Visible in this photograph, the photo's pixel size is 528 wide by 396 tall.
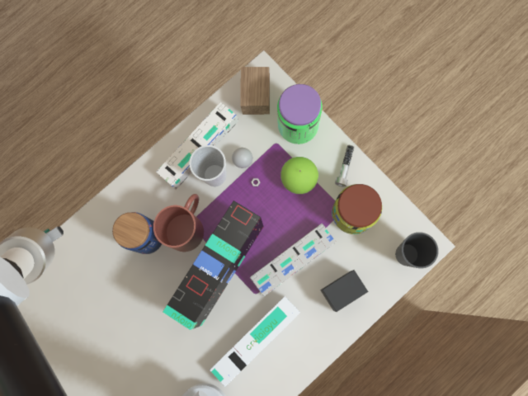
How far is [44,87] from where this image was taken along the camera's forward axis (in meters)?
2.17

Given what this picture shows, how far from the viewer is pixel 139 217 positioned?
1016 millimetres

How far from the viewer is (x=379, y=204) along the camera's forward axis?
1.03 metres

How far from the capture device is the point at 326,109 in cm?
211.4

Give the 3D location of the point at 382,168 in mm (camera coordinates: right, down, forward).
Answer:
(441, -109, 2066)

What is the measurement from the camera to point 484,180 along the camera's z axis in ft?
6.71

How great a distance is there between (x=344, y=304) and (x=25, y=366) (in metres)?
0.60

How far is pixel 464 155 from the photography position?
6.769 feet

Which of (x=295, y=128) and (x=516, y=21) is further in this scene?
(x=516, y=21)

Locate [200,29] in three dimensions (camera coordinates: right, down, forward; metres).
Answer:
(-0.249, -0.666, 2.189)

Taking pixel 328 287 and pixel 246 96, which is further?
pixel 246 96

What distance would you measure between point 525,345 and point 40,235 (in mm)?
882

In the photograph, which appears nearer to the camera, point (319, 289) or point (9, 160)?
point (319, 289)

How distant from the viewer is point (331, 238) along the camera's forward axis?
1089 millimetres

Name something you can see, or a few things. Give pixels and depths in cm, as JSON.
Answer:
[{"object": "block", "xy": [255, 90], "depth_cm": 112.9}]

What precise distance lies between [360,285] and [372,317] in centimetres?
9.7

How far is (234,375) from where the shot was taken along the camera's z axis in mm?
1054

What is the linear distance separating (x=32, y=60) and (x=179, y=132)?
4.319 feet
